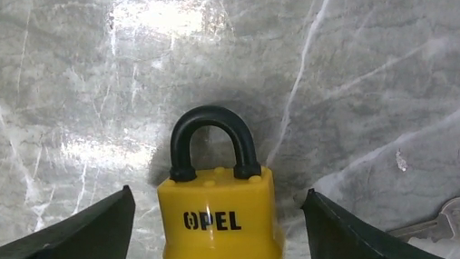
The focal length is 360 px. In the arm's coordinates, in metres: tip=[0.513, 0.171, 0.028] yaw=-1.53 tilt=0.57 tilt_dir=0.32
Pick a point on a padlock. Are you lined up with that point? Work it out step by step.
Padlock: pixel (225, 236)
Where the gripper would land: (217, 197)
Error right in the picture ~ 0.007 m
Error up in the picture ~ -0.006 m
Picture right, in the arm's axes = (cos(yaw), sin(yaw)) = (cos(-1.53), sin(-1.53)) = (0.041, -0.999)
Picture up, in the arm's axes = (-sin(yaw), cos(yaw)) = (0.999, 0.041)
Move = error right * picture right + error up * picture up = 0.007 * (0.041, -0.999) + (-0.006) * (0.999, 0.041) = (-0.006, -0.007) m
Goal = tip + move = (0.513, 0.171) + (-0.006, -0.007) = (0.507, 0.164) m
Distance to move = sqrt((-0.006)**2 + (-0.007)**2) = 0.009 m
Lined up (within 0.02 m)? 0.009 < 0.02, so yes
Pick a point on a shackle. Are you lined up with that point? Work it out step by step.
Shackle: pixel (200, 116)
Where the gripper would land: (217, 197)
Error right in the picture ~ -0.005 m
Error up in the picture ~ 0.035 m
Picture right, in the arm's axes = (cos(yaw), sin(yaw)) = (cos(-1.53), sin(-1.53)) = (0.041, -0.999)
Picture up, in the arm's axes = (-sin(yaw), cos(yaw)) = (0.999, 0.041)
Move = error right * picture right + error up * picture up = -0.005 * (0.041, -0.999) + 0.035 * (0.999, 0.041) = (0.035, 0.006) m
Goal = tip + move = (0.513, 0.171) + (0.035, 0.006) = (0.548, 0.177) m
Distance to move = sqrt(0.035**2 + 0.006**2) = 0.036 m
Lined up (within 0.02 m)? 0.036 >= 0.02, so no
